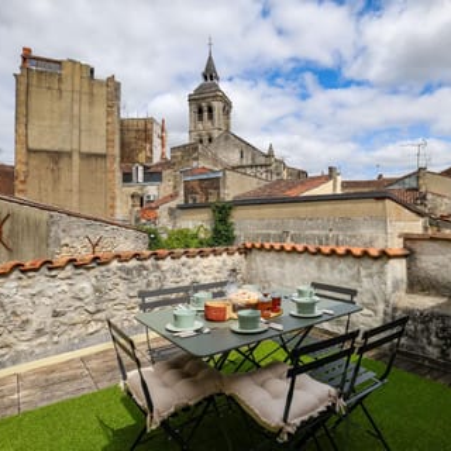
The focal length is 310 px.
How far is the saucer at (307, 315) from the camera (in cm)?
273.6
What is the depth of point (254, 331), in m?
2.344
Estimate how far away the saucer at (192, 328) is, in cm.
239.6
